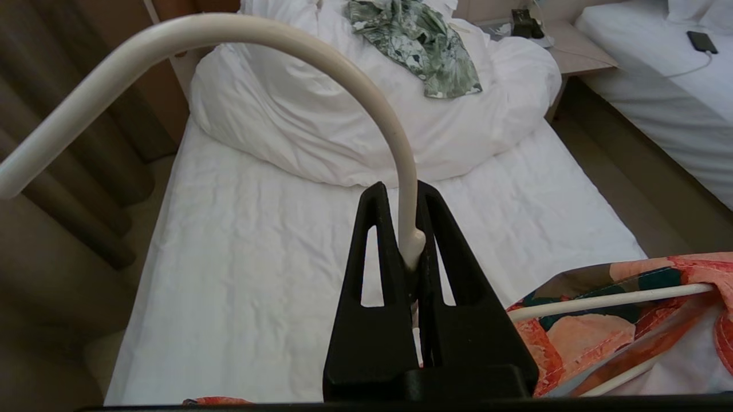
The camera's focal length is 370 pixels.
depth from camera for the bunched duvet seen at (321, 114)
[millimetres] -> 957
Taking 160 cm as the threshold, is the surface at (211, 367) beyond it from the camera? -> No.
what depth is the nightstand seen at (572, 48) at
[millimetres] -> 1637
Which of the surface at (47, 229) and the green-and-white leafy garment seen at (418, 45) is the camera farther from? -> surface at (47, 229)
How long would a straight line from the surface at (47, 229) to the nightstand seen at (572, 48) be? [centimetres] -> 214.3
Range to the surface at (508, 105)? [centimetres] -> 103.0
